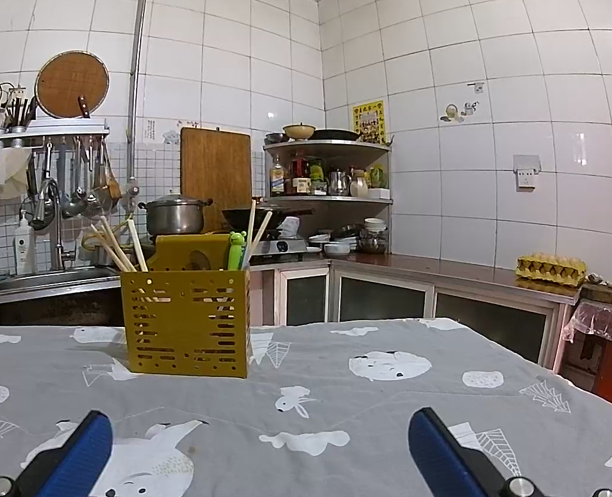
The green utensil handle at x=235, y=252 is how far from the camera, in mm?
456
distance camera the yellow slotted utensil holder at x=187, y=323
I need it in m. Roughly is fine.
0.40
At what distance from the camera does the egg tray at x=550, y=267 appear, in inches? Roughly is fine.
48
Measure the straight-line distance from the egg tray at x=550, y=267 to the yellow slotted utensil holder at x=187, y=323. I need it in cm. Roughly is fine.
139
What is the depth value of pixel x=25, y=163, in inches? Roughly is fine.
45
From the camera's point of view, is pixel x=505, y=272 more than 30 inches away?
Yes
